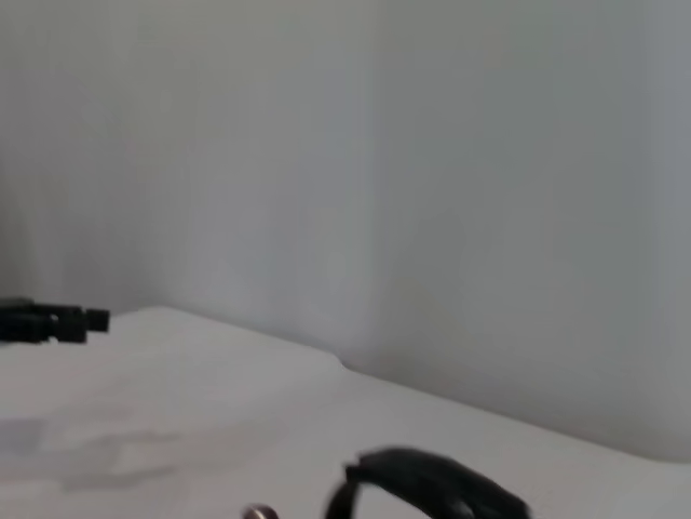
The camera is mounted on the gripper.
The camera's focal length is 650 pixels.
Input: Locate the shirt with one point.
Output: I can't spot any shirt.
Input: Point to a pale wall.
Output: (432, 162)
Input: What's the depth of the spot at (39, 64) in this frame?
Output: 116.2 centimeters
